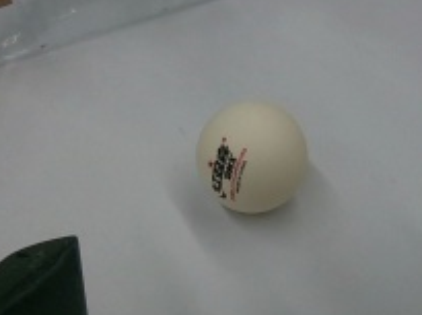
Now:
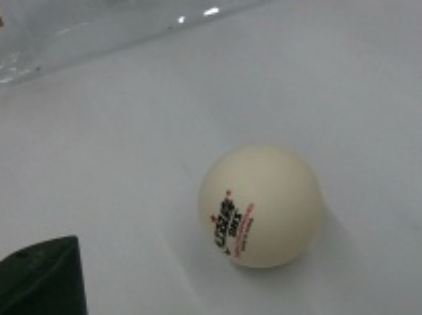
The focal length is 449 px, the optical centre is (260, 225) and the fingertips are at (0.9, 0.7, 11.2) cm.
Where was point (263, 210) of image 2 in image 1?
[254, 155]
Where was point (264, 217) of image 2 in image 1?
[256, 160]
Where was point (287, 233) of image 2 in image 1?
[276, 176]
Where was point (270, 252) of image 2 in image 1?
[262, 194]
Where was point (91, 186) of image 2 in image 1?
[95, 151]
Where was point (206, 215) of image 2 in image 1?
[204, 162]
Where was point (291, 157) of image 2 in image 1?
[279, 111]
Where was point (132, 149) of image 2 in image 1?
[133, 116]
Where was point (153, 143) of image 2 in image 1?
[152, 110]
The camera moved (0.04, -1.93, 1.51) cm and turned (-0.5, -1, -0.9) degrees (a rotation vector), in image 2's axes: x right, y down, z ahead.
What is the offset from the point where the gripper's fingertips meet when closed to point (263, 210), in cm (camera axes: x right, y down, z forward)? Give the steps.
In image 1: (254, 155)
Lens distortion: small
Without the rotation = (254, 155) rotated by (0.5, 1, 0.9) degrees = (263, 151)
Disparity in y = 151 - 210 = -59 px
Pixels from centre = 151 - 225 = -74 px
Depth = (focal length * move down - pixels from centre * move ahead) / disparity = (449 * (-1.93) - (-74) * 1.51) / (-59) = (-866.57 - (-111.74)) / (-59) = -754.83 / (-59) = 12.8 cm
Right of the camera = (x - centre x) * depth / focal length = (263 - 260) * 12.8 / 449 = 0.1 cm
Down from the camera = (y - centre y) * depth / focal length = (210 - 225) * 12.8 / 449 = -0.4 cm
Offset = (right, down, depth) - fingertips = (0.1, -0.4, 12.8) - (0.9, 0.7, 11.2) = (-0.8, -1.1, 1.6) cm
Would the fingertips close on that exact spot? no
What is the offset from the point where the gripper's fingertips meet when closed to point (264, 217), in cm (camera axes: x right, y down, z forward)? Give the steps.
In image 1: (256, 160)
Lens distortion: small
Without the rotation = (256, 160) rotated by (0.5, 1, 0.9) degrees = (265, 156)
Disparity in y = 156 - 217 = -61 px
Pixels from centre = 156 - 225 = -69 px
Depth = (focal length * move down - pixels from centre * move ahead) / disparity = (449 * (-1.93) - (-69) * 1.51) / (-61) = (-866.57 - (-104.19)) / (-61) = -762.38 / (-61) = 12.5 cm
Right of the camera = (x - centre x) * depth / focal length = (264 - 260) * 12.5 / 449 = 0.1 cm
Down from the camera = (y - centre y) * depth / focal length = (217 - 225) * 12.5 / 449 = -0.2 cm
Offset = (right, down, depth) - fingertips = (0.1, -0.2, 12.5) - (0.9, 0.7, 11.2) = (-0.8, -0.9, 1.3) cm
Would the fingertips close on that exact spot? maybe
